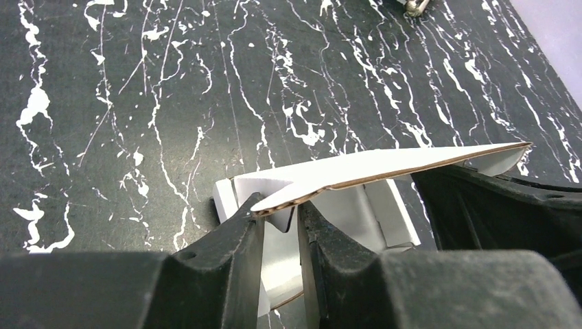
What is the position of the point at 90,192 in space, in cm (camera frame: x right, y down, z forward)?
(-11.6, 1.5, 17.5)

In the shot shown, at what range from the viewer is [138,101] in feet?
0.68

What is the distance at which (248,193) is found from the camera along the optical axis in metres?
0.17

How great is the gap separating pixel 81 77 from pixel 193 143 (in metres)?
0.09

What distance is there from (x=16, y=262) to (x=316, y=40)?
0.32 m

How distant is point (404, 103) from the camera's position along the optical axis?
320 millimetres

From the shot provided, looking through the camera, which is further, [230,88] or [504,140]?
[504,140]

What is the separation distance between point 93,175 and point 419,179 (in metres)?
0.20

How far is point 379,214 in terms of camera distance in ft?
0.74

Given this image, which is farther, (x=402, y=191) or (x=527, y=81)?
(x=527, y=81)

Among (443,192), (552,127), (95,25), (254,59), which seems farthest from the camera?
(552,127)

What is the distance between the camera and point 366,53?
0.33 m

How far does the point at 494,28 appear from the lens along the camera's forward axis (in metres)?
0.49

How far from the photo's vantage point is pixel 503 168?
0.508 ft

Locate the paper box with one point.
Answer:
(384, 161)

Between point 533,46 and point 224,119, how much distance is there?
23.47 inches

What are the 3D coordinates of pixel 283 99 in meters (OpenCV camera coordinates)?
(-0.002, -0.060, 0.259)

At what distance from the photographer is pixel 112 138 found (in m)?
0.19
